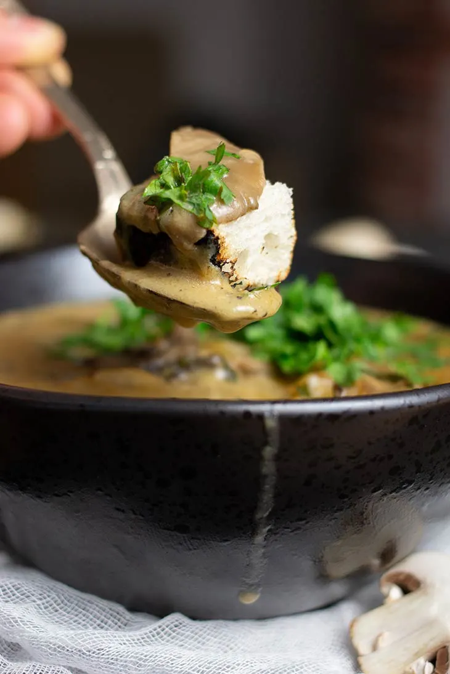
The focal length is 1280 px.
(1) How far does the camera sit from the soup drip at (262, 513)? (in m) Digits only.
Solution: 0.287
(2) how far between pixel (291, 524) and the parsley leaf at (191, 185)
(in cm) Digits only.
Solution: 8.2
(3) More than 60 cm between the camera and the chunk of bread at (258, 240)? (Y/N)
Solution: N.
